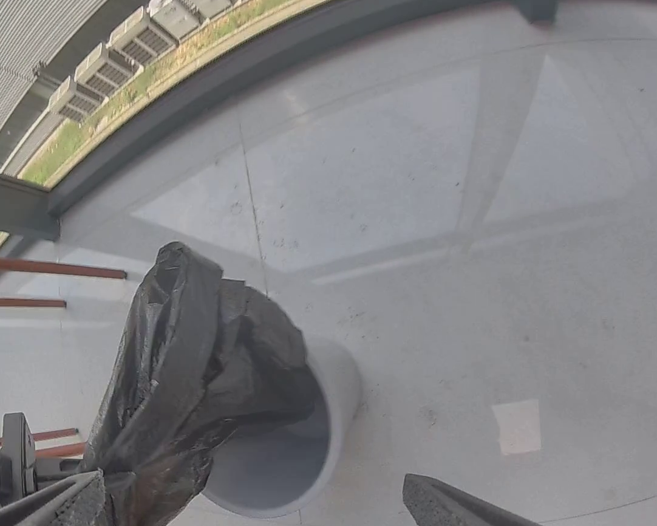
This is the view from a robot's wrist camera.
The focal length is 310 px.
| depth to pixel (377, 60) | 60.0 cm |
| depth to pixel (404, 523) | 42.9 cm |
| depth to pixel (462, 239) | 50.2 cm |
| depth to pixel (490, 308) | 47.1 cm |
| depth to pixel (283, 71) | 65.7 cm |
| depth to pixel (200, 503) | 53.7 cm |
